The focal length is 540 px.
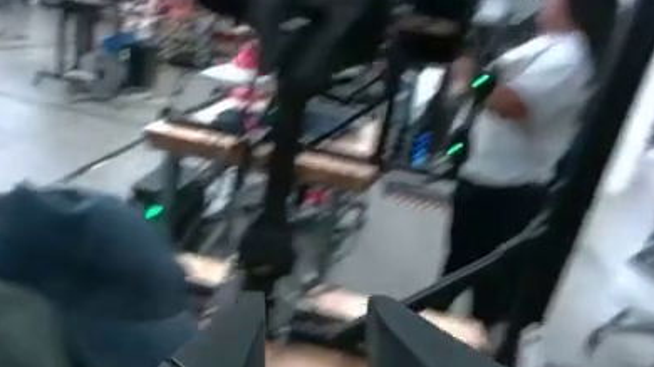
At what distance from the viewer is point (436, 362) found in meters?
0.075

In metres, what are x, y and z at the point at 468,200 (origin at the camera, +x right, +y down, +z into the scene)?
(0.546, 0.071, 2.196)

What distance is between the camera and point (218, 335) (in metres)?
0.081

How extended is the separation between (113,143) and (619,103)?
4245 mm

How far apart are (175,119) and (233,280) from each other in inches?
51.00

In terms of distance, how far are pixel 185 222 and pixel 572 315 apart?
7.140 feet

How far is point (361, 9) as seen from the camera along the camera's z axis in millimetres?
342

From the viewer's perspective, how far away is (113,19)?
5934 millimetres

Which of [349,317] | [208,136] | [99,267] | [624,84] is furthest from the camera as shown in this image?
[208,136]

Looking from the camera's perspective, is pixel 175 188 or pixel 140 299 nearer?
pixel 140 299

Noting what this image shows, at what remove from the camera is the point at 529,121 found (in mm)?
1983

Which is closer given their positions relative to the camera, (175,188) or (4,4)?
(175,188)

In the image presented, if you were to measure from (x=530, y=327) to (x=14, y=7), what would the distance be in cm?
686.4

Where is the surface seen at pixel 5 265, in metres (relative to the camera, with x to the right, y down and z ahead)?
(-0.169, 0.043, 0.266)

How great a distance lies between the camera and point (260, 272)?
2.471 ft

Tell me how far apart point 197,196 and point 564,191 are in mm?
1831

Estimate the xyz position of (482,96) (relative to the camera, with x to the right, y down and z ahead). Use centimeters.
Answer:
(53.7, -30.1, 201.4)

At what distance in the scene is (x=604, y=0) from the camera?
186.8 cm

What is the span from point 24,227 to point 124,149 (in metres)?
4.236

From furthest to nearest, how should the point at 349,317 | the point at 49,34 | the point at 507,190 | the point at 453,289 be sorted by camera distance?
the point at 49,34 → the point at 507,190 → the point at 349,317 → the point at 453,289

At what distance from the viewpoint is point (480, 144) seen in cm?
205.4

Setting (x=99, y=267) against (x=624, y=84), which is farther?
(x=624, y=84)

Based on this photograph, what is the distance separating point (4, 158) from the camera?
11.630 feet
